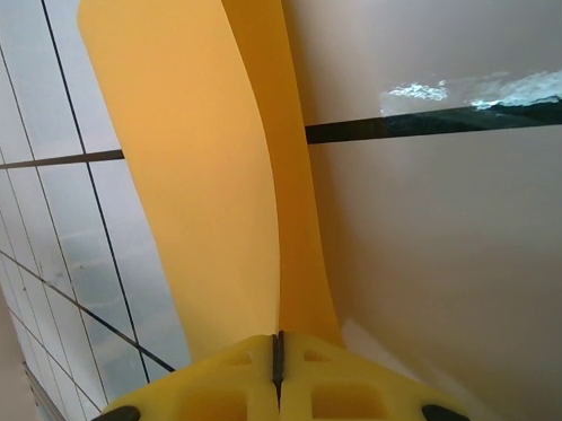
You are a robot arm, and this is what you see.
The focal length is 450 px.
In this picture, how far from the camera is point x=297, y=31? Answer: 9.1 centimeters or so.
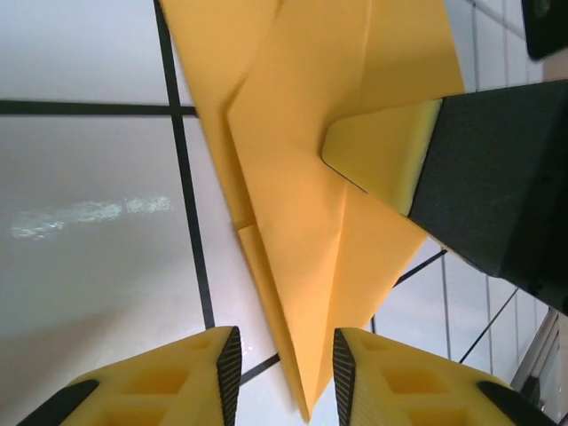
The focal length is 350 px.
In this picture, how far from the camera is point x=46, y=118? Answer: 8.9 centimeters or so.
